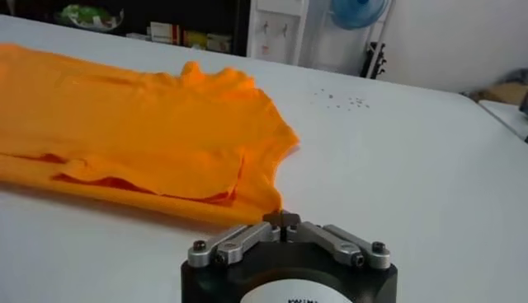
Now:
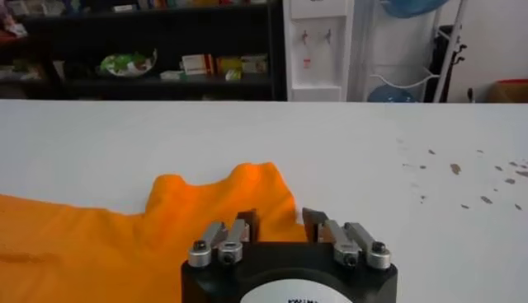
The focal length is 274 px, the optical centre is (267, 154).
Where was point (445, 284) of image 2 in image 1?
[308, 124]
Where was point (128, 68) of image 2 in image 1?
[93, 22]
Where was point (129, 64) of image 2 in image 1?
[95, 18]
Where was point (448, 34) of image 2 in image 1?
[374, 48]
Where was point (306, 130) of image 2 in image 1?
[258, 72]
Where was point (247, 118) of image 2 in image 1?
[222, 61]
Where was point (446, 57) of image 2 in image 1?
[371, 65]
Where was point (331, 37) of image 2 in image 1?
[286, 31]
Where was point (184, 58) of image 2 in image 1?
[152, 23]
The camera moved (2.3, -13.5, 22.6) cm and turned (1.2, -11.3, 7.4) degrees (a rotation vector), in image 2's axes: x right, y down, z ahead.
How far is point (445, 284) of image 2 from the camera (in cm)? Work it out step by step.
Same point in image 1: (308, 124)
Lens distortion: small
With the camera's turn undone = (308, 124) rotated by (-1.2, 11.3, -7.4) degrees = (361, 120)
Shift in y = 120 − 284 = -164 px
Pixels from centre = 120 − 154 = -34 px
Depth = (focal length × move down − pixels from centre × move ahead) ÷ shift = (274 × (-13.5) − (-34) × 22.6) ÷ (-164) = (-3699 − (-768.4)) ÷ (-164) = -2930.6 ÷ (-164) = 17.9 cm
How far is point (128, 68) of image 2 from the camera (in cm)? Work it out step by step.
Same point in image 1: (93, 22)
Lens distortion: small
With the camera's turn undone = (93, 22) rotated by (-1.2, 11.3, -7.4) degrees = (149, 59)
Shift in x = 149 − 128 = 21 px
Pixels from centre = 149 − 267 = -118 px
Depth = (focal length × move right − pixels from centre × move ahead) ÷ shift = (274 × 2.3 − (-118) × 22.6) ÷ 21 = (630.2 − (-2666.8)) ÷ 21 = 3297 ÷ 21 = 157.0 cm
